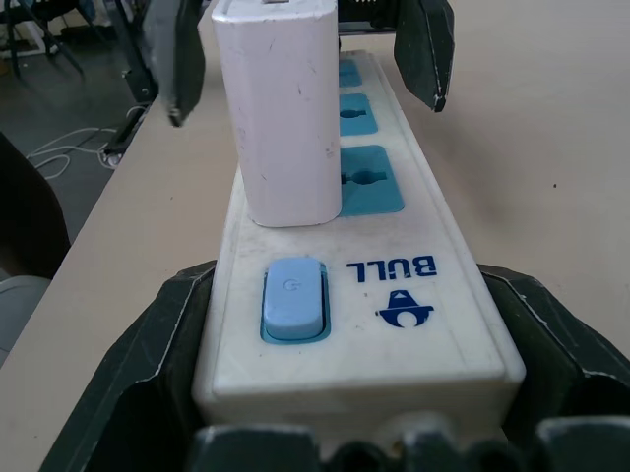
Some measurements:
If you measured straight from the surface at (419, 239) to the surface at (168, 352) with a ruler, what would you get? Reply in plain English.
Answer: Measured in 3D, the distance from the surface at (419, 239) to the surface at (168, 352) is 56 mm.
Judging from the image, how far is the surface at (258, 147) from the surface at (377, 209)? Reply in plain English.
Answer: The segment joining the surface at (258, 147) and the surface at (377, 209) has a length of 33 mm.
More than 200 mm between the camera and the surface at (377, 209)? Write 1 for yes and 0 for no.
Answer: 0
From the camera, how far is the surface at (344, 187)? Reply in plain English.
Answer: The z-distance from the camera to the surface at (344, 187) is 104 mm.
